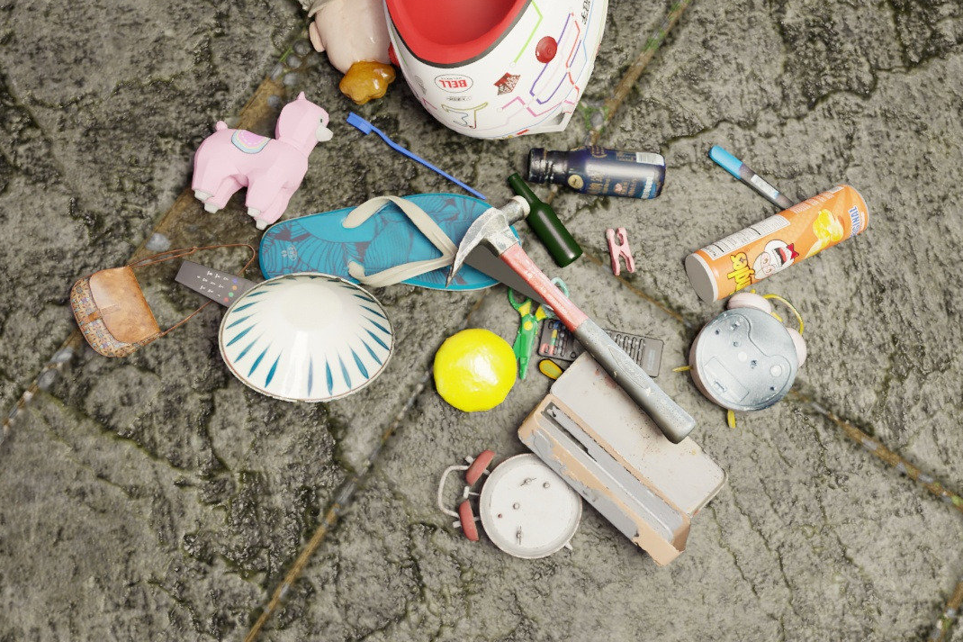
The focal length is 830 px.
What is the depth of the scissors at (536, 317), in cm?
94.3
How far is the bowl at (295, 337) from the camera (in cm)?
88.1
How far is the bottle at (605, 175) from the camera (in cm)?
96.2
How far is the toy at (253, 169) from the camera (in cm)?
92.1
